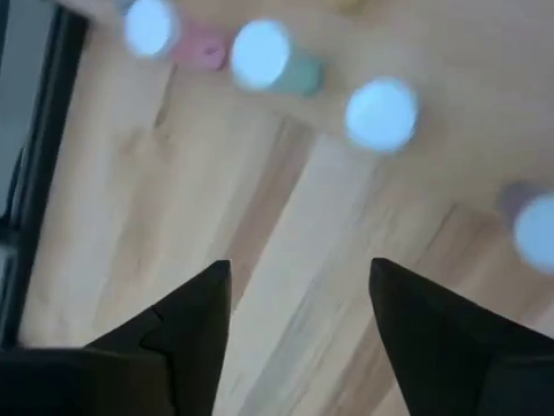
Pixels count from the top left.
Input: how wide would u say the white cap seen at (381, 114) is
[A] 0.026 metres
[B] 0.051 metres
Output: A
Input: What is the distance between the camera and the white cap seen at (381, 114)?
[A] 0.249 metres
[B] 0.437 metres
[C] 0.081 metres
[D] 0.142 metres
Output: D
